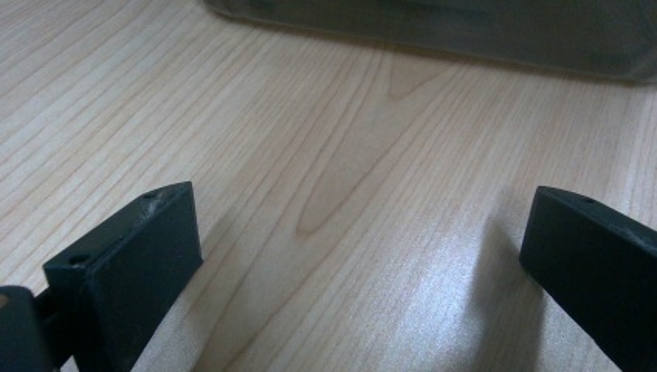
Taking 0.045 m as the threshold, is pixel (276, 230) beyond it from the camera? True or false?
True.
Tell me which of pixel (592, 17) and pixel (558, 196) sits nearer to the lens.
I'd say pixel (558, 196).
From the camera, how far is pixel (532, 310)?
I'd say 0.090 m.
how far between pixel (240, 313) and pixel (532, 310)
Around 0.078 m, point to point.
For this image, determine the depth of pixel (400, 223).
Around 0.100 m.
